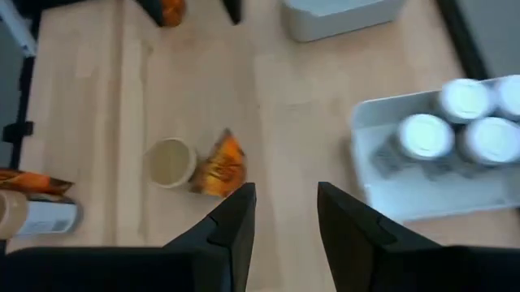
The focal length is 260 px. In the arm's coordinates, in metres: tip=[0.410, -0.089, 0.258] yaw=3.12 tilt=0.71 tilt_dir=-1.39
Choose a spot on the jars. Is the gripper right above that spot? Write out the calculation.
Jars: at (426, 133)
Where the gripper would land: (302, 223)
Offset right in the image ≈ 0.125 m
Offset up in the image ≈ 0.077 m
Image right, in the arm's axes = (cos(yaw), sin(yaw)) = (cos(3.12), sin(3.12)) = (-1.000, 0.022)
Image up, in the arm's axes = (-sin(yaw), cos(yaw)) = (-0.022, -1.000)
Move = offset right × image right + offset up × image up = 0.125 × (-1.000, 0.022) + 0.077 × (-0.022, -1.000) = (-0.127, -0.074) m
Goal = tip + move = (0.410, -0.089) + (-0.127, -0.074) = (0.283, -0.163) m
Distance to move = √((-0.127)² + (-0.074)²) = 0.147 m
Lined up (within 0.02 m)? 0.147 ≥ 0.02, so no
